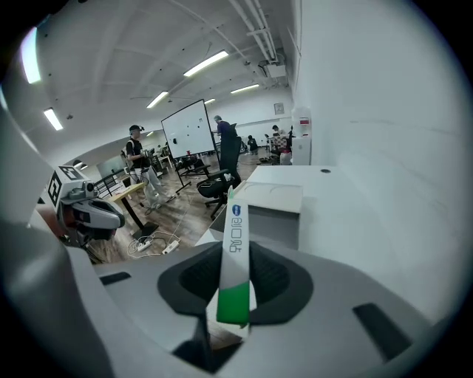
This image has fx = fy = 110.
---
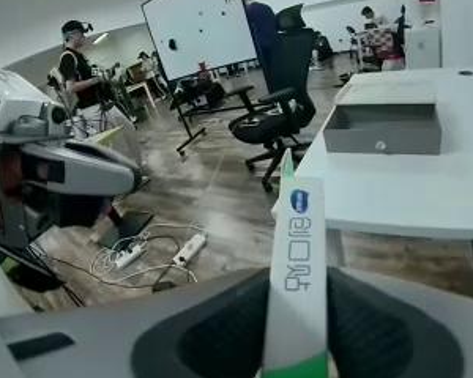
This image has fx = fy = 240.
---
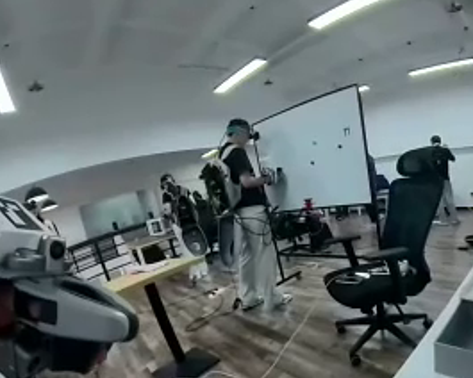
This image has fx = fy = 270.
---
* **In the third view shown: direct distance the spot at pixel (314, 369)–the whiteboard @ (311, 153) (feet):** 5.5
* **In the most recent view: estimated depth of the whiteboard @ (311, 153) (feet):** 7.4
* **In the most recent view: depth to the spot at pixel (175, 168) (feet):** 19.8
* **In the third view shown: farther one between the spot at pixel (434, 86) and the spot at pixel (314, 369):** spot at pixel (434, 86)
